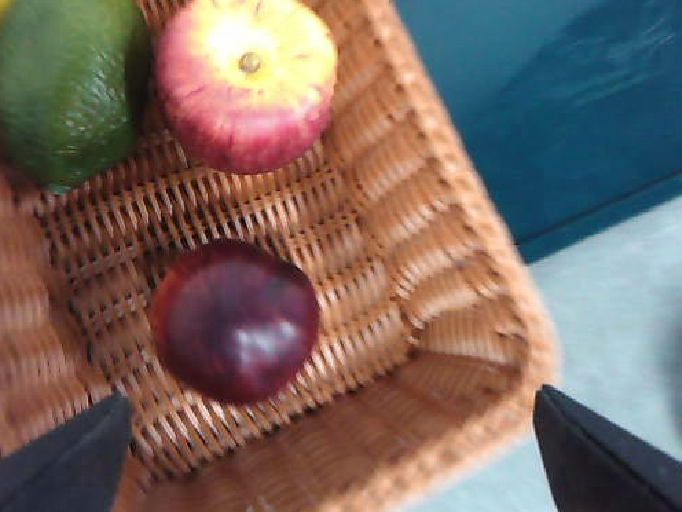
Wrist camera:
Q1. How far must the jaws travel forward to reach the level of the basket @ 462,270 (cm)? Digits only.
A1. 12.9

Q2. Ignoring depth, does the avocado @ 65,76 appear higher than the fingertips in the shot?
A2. yes

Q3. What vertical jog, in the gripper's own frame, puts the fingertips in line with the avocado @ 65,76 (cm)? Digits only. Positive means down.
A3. -5.3

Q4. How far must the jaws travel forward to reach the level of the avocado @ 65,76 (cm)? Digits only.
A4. 12.7

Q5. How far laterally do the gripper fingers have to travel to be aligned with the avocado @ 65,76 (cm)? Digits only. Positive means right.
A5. -9.7

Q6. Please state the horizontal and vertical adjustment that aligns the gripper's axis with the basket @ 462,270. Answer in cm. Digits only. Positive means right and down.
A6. 5.1, 2.2

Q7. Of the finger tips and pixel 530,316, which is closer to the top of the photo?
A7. pixel 530,316

